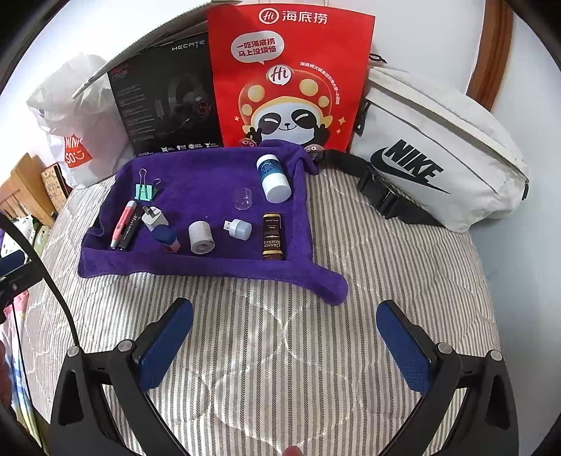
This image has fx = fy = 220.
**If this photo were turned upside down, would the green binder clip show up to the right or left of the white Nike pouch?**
right

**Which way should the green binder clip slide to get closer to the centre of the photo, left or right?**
right

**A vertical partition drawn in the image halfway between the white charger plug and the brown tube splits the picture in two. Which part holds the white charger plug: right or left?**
left

